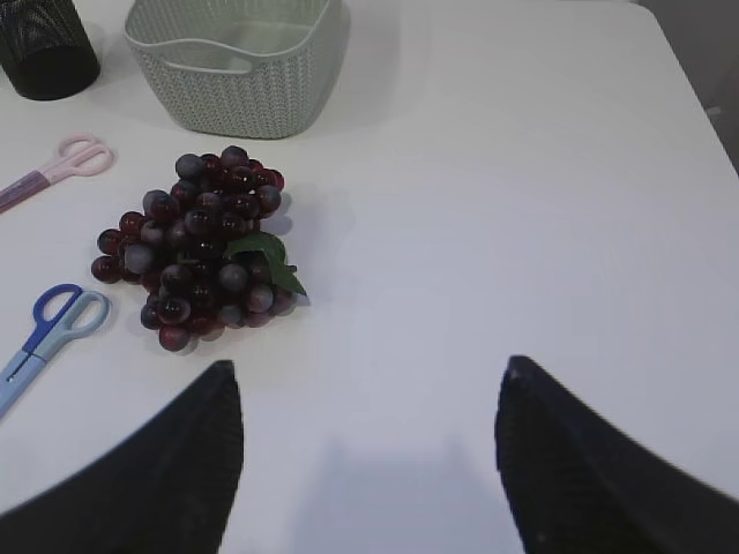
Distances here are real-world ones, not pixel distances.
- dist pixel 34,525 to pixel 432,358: 12.3 inches
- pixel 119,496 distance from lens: 2.8 inches
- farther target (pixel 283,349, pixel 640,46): pixel 640,46
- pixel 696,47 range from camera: 27.2 inches
